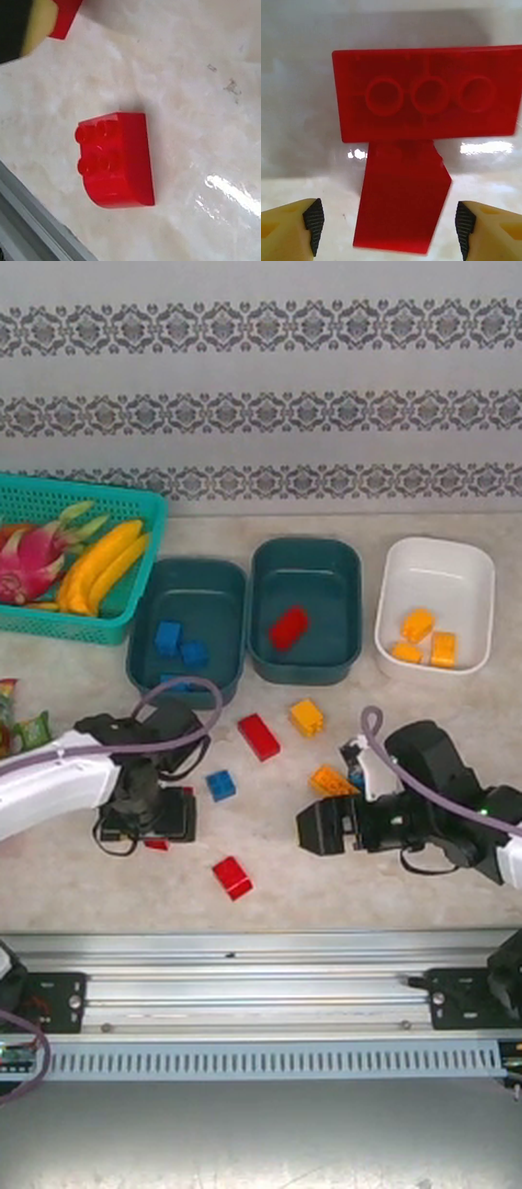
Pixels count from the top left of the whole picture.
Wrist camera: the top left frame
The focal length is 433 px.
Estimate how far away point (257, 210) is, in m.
0.180
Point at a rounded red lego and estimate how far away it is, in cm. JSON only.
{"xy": [117, 159], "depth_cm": 20.9}
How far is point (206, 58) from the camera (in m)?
0.201
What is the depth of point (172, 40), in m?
0.214
